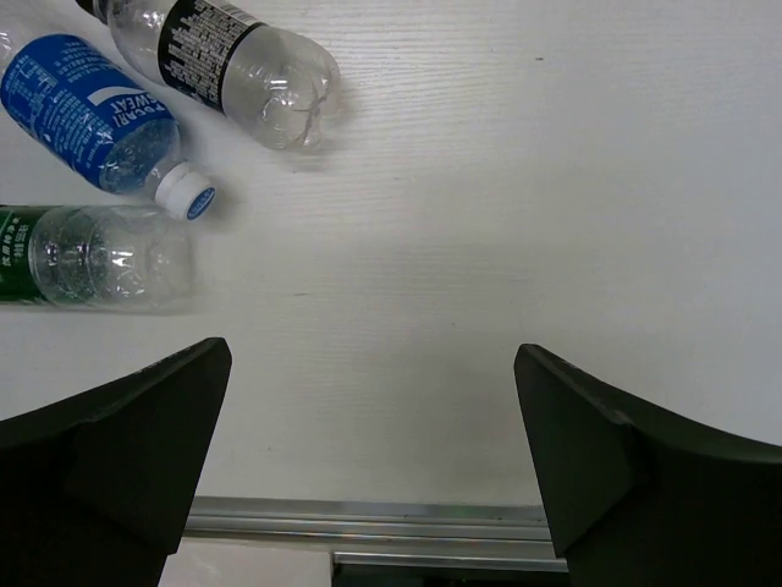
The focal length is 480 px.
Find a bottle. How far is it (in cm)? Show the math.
Position in the image: (64, 92)
Edge pixels: (61, 158), (126, 77)
Span in the image = sqrt((126 - 61)**2 + (158 - 77)**2) = 104 px
Real span ~ 5.9 cm
Depth = focal length * real span / span in the image = 480 * 5.9 / 104 = 27.2 cm
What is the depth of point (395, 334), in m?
0.33
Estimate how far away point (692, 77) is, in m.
0.28
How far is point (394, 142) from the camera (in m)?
0.30
